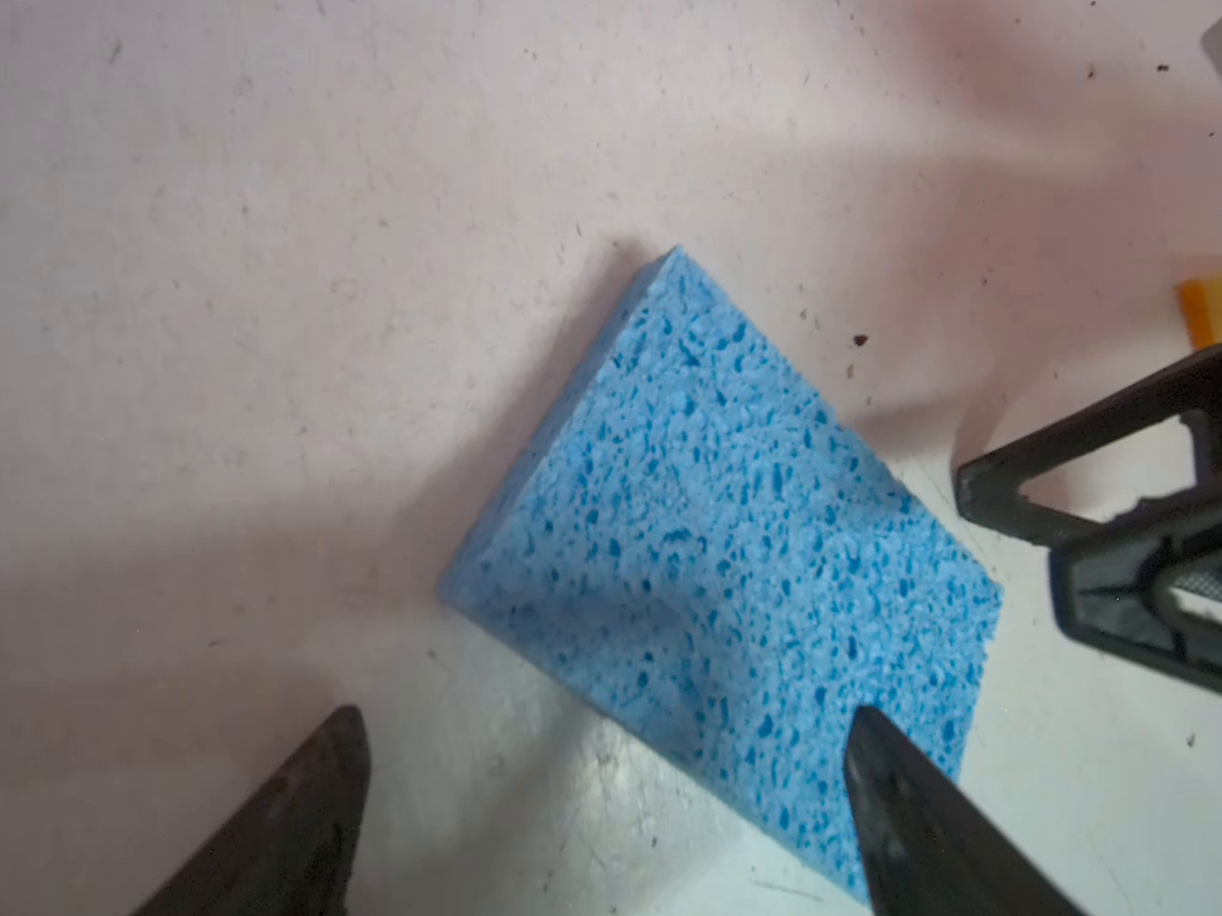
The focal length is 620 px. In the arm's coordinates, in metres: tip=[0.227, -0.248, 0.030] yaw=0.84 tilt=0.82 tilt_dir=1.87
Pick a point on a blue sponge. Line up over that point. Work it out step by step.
Blue sponge: at (699, 556)
Where the gripper would land: (539, 716)
Offset right in the picture ~ 0.024 m
Offset up in the picture ~ 0.027 m
Picture right, in the arm's axes = (cos(yaw), sin(yaw)) = (cos(0.84), sin(0.84)) = (0.667, 0.745)
Picture up, in the arm's axes = (-sin(yaw), cos(yaw)) = (-0.745, 0.667)
Move = offset right * picture right + offset up * picture up = 0.024 * (0.667, 0.745) + 0.027 * (-0.745, 0.667) = (-0.004, 0.036) m
Goal = tip + move = (0.227, -0.248) + (-0.004, 0.036) = (0.223, -0.212) m
Length of the move = sqrt((-0.004)**2 + 0.036**2) = 0.036 m
Lined up before moving (within 0.02 m)? 0.036 >= 0.02, so no
